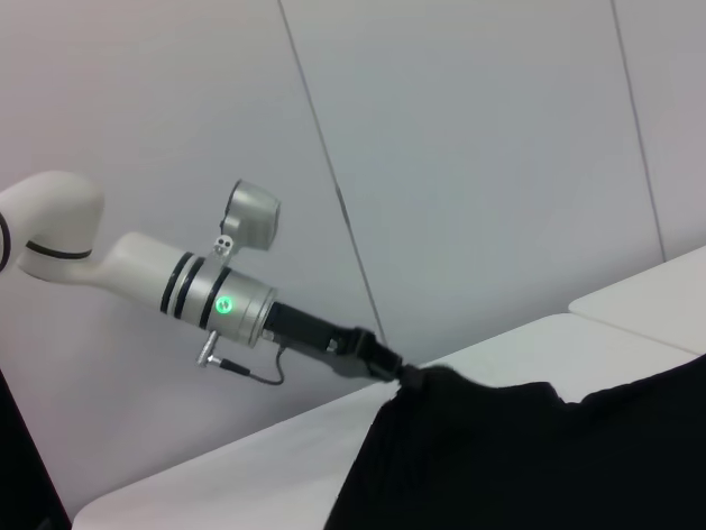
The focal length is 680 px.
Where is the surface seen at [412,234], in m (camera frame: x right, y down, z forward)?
(0.073, -0.038, 0.828)

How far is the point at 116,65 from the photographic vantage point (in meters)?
0.711

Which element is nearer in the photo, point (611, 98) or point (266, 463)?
point (266, 463)

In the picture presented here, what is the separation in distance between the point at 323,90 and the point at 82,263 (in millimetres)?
348

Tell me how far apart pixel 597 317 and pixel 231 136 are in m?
0.458

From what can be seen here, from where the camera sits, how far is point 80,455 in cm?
77.9

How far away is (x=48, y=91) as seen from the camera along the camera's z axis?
70.1cm

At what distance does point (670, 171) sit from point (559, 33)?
239mm

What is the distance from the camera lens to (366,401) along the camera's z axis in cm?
74.6

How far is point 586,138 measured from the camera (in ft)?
2.801

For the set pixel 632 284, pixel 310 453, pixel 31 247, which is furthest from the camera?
pixel 632 284

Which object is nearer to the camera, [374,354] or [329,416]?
[374,354]

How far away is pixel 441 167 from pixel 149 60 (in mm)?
348

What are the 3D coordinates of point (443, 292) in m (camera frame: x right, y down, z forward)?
(0.114, 0.035, 0.851)

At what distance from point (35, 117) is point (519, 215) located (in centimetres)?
55.9

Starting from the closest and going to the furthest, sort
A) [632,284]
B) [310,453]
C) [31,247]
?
[31,247] → [310,453] → [632,284]

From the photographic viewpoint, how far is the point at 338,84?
30.34 inches

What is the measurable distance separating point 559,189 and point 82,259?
0.576 metres

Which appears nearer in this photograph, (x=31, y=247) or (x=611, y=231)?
(x=31, y=247)

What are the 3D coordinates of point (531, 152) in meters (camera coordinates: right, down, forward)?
(0.220, -0.139, 0.841)

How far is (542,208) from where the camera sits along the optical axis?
2.818 feet

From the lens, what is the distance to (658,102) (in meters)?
0.866

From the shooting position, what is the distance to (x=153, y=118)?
2.397 feet
